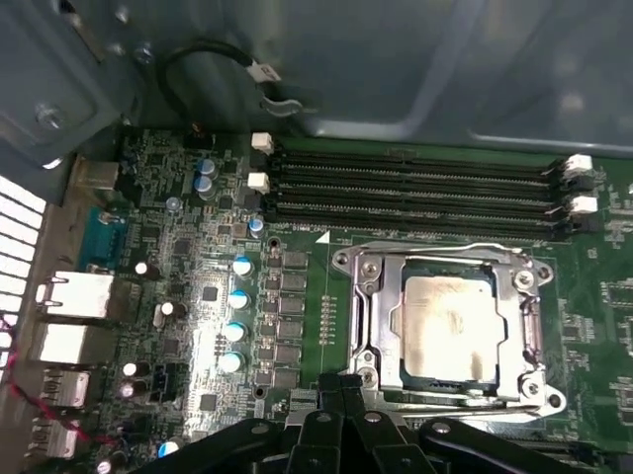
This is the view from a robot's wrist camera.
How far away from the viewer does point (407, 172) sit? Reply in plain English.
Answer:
Point (407, 172) sits 0.192 m from the camera.
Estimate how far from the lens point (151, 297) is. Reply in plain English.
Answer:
Point (151, 297) appears at a camera distance of 0.176 m.
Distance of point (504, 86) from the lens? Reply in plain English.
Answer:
The distance from the camera to point (504, 86) is 0.156 m.
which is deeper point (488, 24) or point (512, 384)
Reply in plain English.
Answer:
Measured from the camera, the farther of point (488, 24) and point (512, 384) is point (512, 384).
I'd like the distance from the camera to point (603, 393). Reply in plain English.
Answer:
The depth at point (603, 393) is 0.168 m.
